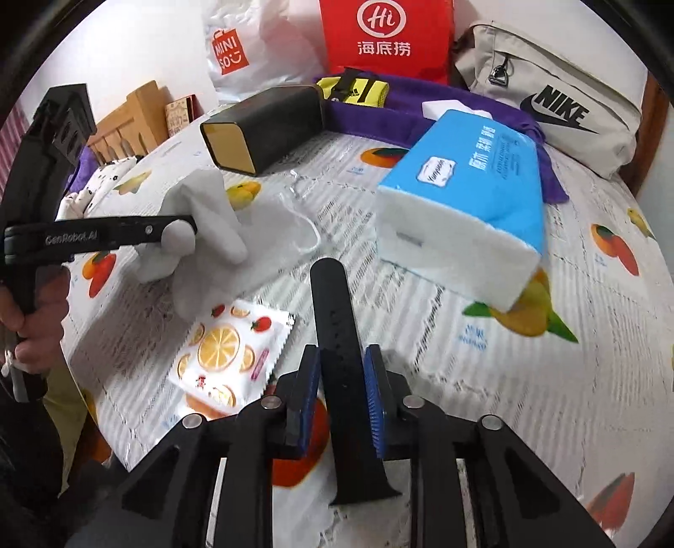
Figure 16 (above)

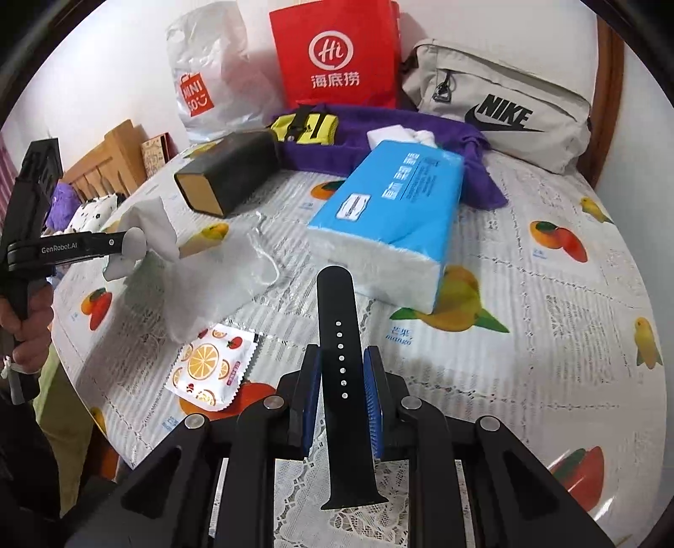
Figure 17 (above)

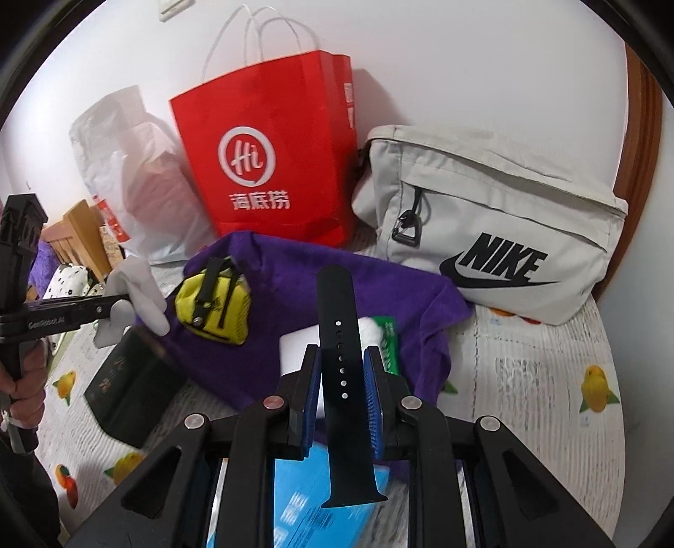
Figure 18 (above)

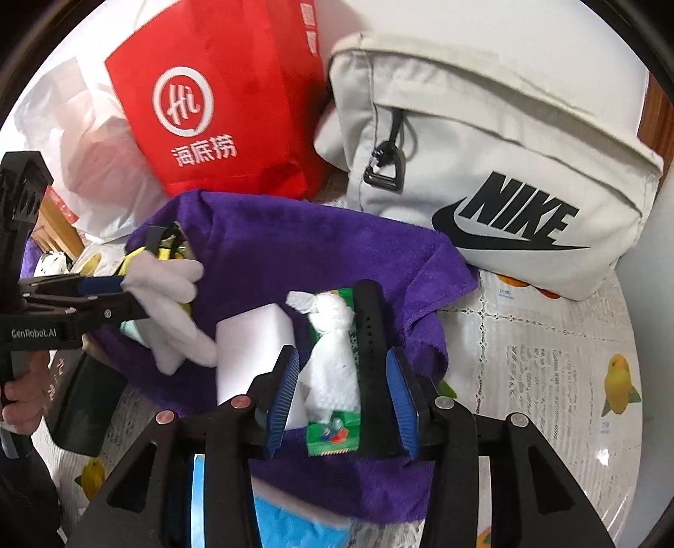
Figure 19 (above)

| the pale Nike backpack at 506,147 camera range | 13.3cm |
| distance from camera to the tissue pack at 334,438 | 14.1cm |
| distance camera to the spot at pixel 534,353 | 16.8cm |
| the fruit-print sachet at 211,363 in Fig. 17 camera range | 16.3cm |
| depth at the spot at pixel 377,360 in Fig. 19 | 16.3cm |
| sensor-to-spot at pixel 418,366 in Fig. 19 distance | 14.6cm |
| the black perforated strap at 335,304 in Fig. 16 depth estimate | 14.2cm |
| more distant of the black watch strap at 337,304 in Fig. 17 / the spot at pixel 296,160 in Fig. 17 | the spot at pixel 296,160 in Fig. 17 |
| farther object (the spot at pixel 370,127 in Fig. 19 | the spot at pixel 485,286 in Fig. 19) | the spot at pixel 485,286 in Fig. 19 |
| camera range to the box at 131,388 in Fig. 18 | 17.6cm |
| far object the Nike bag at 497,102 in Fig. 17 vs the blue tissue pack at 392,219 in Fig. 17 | the Nike bag |
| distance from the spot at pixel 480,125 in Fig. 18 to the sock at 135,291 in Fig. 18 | 46.8cm |
